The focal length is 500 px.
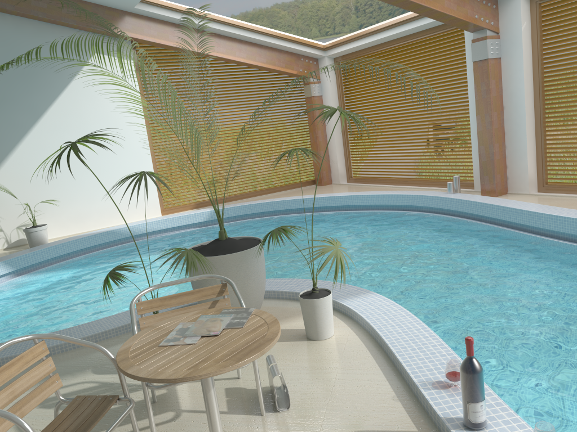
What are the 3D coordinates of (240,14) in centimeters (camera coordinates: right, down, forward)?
(-164, -688, 1703)

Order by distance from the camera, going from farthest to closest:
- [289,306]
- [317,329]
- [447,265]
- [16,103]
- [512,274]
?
[16,103], [447,265], [512,274], [289,306], [317,329]

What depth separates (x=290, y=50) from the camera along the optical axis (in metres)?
11.5

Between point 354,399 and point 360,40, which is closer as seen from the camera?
point 354,399

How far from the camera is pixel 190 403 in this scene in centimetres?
303

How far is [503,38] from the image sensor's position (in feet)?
25.6

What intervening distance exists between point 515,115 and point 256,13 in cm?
1148

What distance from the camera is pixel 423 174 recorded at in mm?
16689

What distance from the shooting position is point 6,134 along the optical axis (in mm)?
9135

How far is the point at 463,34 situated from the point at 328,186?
15.3ft

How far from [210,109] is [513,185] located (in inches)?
232

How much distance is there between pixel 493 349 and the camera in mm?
3730

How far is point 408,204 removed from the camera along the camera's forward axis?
359 inches

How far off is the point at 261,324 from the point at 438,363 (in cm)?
131

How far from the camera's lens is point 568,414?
286 centimetres

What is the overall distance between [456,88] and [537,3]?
84.2 inches

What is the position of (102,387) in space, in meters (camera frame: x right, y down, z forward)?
(-1.26, 1.16, 3.37)

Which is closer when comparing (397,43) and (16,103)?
(16,103)

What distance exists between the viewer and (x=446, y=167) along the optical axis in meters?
16.2

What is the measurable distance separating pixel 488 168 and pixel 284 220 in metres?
3.90

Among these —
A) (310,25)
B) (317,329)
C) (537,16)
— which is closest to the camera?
(317,329)

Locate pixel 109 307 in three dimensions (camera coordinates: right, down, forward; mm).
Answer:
(-2114, 1082, 5903)

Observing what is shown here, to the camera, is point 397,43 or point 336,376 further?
point 397,43
